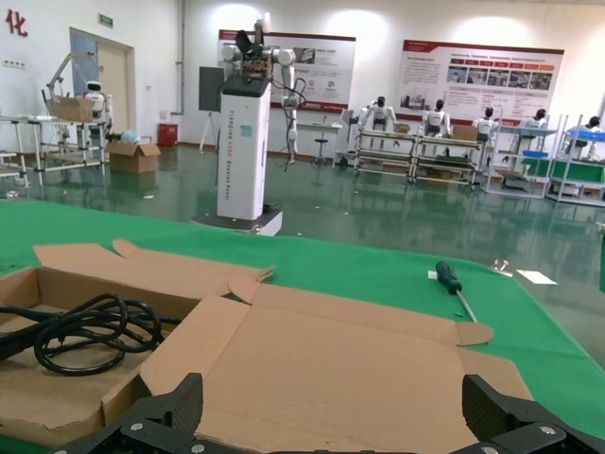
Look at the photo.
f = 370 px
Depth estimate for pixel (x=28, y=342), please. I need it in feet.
about 1.2 ft
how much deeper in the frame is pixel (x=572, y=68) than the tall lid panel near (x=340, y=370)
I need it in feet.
about 18.2 ft
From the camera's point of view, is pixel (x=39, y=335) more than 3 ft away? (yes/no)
no
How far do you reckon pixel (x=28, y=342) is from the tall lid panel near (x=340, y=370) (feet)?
about 1.0 ft
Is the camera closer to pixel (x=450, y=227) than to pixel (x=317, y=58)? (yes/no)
yes
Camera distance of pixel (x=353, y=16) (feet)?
about 20.5 ft
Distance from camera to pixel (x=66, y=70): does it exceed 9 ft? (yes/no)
yes
